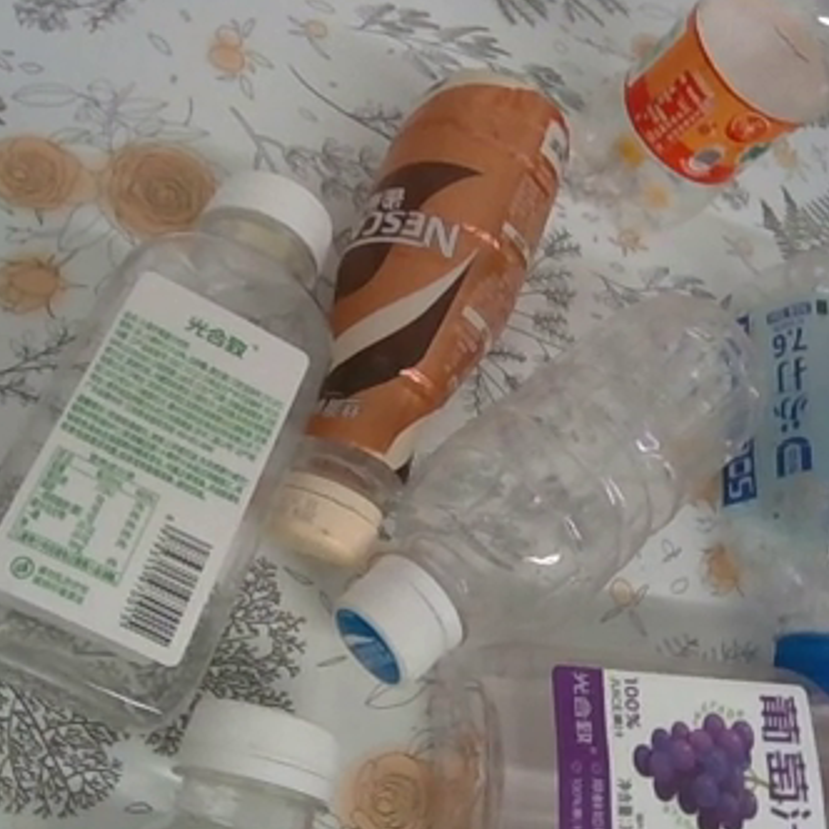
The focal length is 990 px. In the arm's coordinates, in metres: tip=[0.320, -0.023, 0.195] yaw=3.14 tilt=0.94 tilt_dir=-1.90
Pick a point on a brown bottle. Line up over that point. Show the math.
Brown bottle: at (443, 243)
Where the gripper would land: (93, 785)
Offset right in the image ≈ 0.080 m
Offset up in the image ≈ 0.148 m
Image right, in the arm's axes = (cos(yaw), sin(yaw)) = (cos(3.14), sin(3.14)) = (-1.000, 0.002)
Image up, in the arm's axes = (-sin(yaw), cos(yaw)) = (-0.002, -1.000)
Move = offset right · image right + offset up · image up = 0.080 · (-1.000, 0.002) + 0.148 · (-0.002, -1.000) = (-0.080, -0.148) m
New position = tip + move = (0.320, -0.023) + (-0.080, -0.148) = (0.240, -0.171) m
Length of the move = √((-0.080)² + (-0.148)²) = 0.168 m
Lined up before moving (within 0.02 m)? 0.168 ≥ 0.02, so no
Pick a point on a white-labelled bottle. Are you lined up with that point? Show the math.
White-labelled bottle: at (88, 585)
Where the gripper would land: (93, 785)
Offset right in the image ≈ -0.011 m
Offset up in the image ≈ 0.042 m
Image right, in the arm's axes = (cos(yaw), sin(yaw)) = (cos(3.14), sin(3.14)) = (-1.000, 0.002)
Image up, in the arm's axes = (-sin(yaw), cos(yaw)) = (-0.002, -1.000)
Move = offset right · image right + offset up · image up = -0.011 · (-1.000, 0.002) + 0.042 · (-0.002, -1.000) = (0.011, -0.042) m
New position = tip + move = (0.320, -0.023) + (0.011, -0.042) = (0.331, -0.065) m
Length of the move = √(0.011² + (-0.042)²) = 0.043 m
Lined up (within 0.02 m)? 0.043 ≥ 0.02, so no
